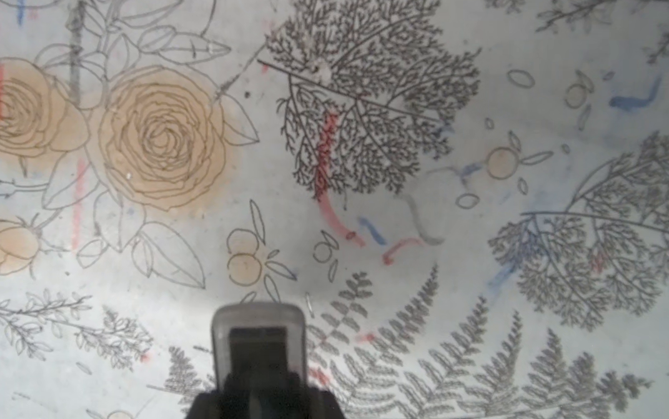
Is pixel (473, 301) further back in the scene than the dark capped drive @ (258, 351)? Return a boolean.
True
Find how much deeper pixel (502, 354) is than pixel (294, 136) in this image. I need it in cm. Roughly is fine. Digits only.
3
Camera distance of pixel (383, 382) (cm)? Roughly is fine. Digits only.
15
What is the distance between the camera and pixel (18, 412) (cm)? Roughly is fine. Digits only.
13
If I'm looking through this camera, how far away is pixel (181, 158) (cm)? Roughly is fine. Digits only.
12
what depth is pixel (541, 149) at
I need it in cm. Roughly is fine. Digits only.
13
